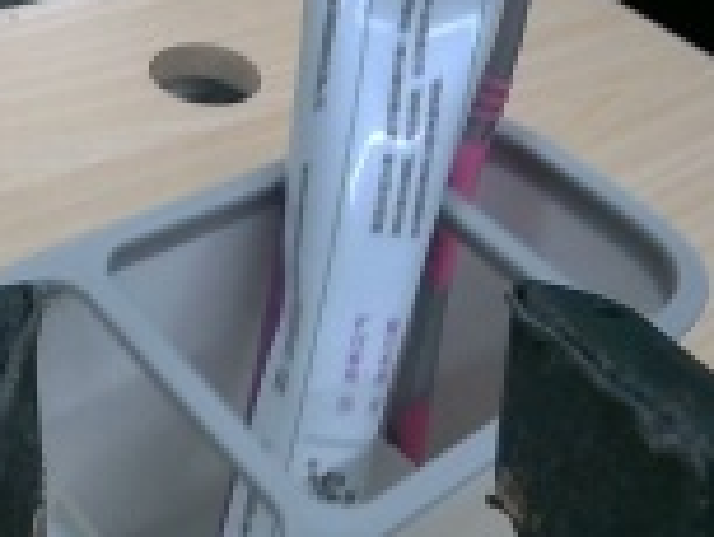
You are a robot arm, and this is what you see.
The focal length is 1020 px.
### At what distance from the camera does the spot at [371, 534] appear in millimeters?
149 mm.

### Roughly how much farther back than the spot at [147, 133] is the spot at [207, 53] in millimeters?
61 mm.

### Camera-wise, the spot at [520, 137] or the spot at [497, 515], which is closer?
The spot at [497, 515].

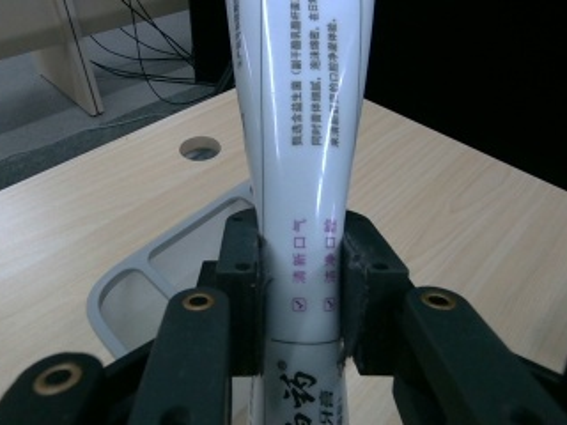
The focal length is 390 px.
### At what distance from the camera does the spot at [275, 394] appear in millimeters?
92 mm.

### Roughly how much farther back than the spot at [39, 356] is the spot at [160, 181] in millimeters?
145 mm.

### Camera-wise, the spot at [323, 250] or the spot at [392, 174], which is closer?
The spot at [323, 250].

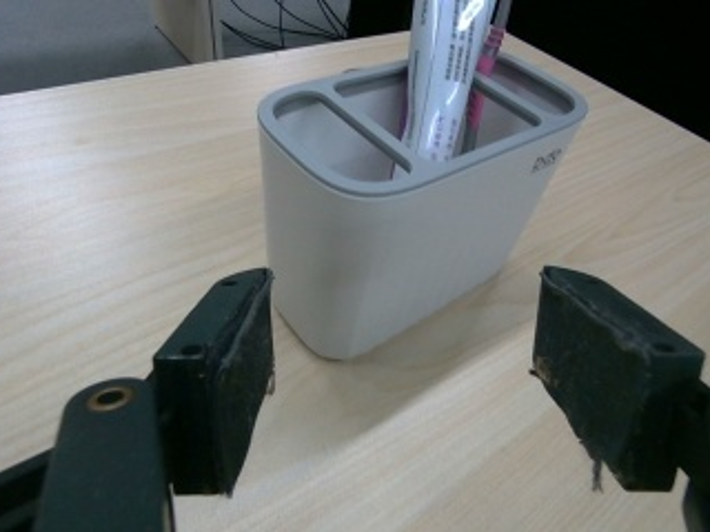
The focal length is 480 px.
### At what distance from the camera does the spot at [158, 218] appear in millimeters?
299 mm.

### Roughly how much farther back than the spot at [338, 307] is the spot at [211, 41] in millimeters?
1369 mm.

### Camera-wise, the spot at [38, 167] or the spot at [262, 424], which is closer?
The spot at [262, 424].

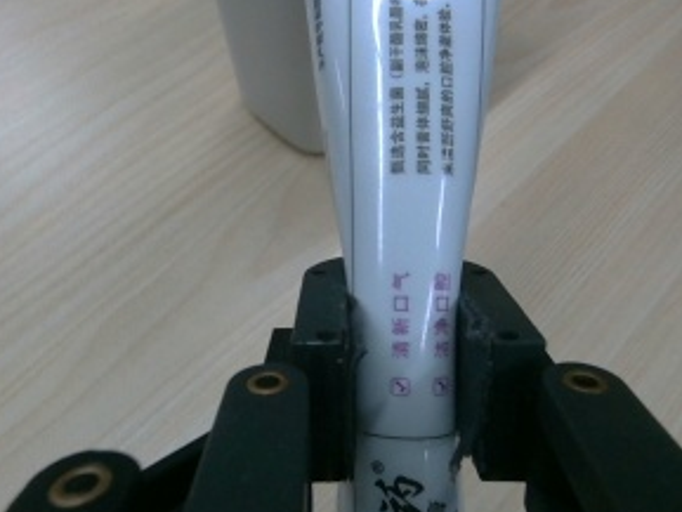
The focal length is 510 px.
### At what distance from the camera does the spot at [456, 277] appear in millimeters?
91 mm.

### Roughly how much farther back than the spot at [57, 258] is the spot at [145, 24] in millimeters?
66 mm.

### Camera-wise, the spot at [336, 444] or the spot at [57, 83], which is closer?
The spot at [336, 444].

